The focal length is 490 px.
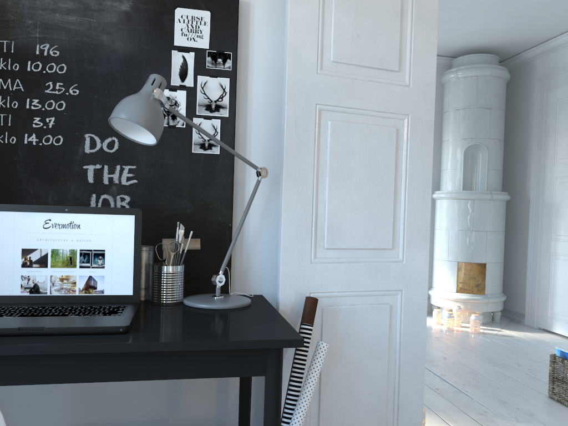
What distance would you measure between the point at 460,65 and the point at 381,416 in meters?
4.13

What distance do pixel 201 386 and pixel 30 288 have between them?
800 mm

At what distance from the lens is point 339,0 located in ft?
6.17

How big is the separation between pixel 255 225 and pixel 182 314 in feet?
1.98

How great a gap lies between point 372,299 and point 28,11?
1665 millimetres

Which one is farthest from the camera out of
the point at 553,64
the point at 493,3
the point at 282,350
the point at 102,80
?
the point at 553,64

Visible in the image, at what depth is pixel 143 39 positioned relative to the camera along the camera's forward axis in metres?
1.82

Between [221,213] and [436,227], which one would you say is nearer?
[221,213]

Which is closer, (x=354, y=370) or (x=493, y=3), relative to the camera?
(x=354, y=370)

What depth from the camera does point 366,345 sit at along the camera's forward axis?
197 centimetres

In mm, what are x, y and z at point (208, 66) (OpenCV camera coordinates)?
(-286, -593, 1874)

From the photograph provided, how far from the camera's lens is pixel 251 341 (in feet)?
3.95

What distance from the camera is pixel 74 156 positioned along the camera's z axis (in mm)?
1784

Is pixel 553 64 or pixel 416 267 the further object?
pixel 553 64

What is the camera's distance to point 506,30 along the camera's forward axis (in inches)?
179

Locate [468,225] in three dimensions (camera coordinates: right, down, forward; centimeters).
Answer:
(184, 3, 490)

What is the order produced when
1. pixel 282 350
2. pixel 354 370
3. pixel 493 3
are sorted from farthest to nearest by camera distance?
pixel 493 3
pixel 354 370
pixel 282 350

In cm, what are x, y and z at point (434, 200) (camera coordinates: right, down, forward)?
(167, -24, 545)

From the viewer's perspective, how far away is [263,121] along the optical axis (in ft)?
6.50

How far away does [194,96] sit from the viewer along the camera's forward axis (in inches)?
73.5

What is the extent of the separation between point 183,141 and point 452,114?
3929 mm

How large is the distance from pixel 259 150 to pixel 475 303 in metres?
3.69

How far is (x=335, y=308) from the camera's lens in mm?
1915
